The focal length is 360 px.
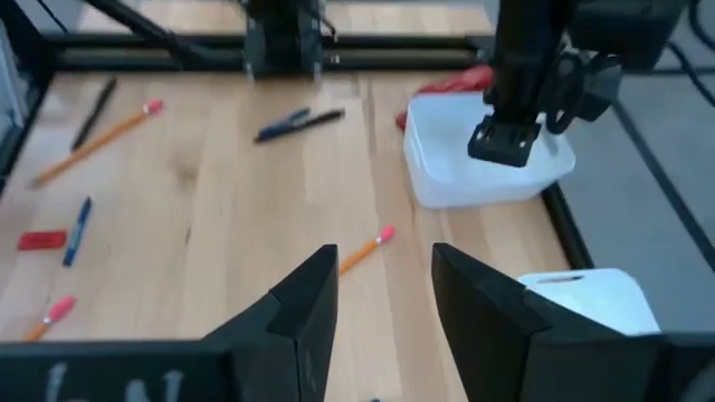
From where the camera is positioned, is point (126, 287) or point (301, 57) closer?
point (126, 287)

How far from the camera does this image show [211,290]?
1.364 feet

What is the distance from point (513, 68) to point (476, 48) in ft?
1.136

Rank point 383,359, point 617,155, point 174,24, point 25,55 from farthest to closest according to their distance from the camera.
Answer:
point 617,155
point 174,24
point 25,55
point 383,359

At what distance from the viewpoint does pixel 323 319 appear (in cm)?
7.8

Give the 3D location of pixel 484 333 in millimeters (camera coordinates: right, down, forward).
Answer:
(28, 29, 79)

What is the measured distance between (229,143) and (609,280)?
50.4 cm

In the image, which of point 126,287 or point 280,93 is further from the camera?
point 280,93

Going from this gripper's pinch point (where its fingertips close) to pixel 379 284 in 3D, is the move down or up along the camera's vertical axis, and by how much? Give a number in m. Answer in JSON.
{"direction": "down", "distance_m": 0.083}

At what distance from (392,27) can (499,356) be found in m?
0.708

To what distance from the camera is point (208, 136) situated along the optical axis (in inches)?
20.60

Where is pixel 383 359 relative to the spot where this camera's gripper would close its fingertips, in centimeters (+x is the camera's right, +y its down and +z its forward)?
(1.7, 15.5, 28.5)

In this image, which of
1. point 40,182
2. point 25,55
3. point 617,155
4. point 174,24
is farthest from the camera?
point 617,155

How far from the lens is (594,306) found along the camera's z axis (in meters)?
0.419

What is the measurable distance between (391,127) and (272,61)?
21.8 centimetres

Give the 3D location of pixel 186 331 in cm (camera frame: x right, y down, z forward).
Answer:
(-18.7, 14.3, 39.2)

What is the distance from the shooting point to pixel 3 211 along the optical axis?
0.442 metres

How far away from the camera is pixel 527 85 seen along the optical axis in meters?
0.344

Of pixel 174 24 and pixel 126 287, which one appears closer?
pixel 126 287

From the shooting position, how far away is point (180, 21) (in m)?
0.642

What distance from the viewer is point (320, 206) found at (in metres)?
0.483

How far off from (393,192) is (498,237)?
0.496 ft

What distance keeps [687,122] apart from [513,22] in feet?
7.151

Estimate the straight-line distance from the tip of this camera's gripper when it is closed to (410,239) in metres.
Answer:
0.365

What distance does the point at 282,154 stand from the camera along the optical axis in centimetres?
51.8

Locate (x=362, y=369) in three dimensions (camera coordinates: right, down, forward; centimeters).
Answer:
(0.5, 18.2, 38.8)

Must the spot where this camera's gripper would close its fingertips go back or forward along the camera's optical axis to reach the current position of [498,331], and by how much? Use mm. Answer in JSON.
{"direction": "back", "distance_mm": 36}
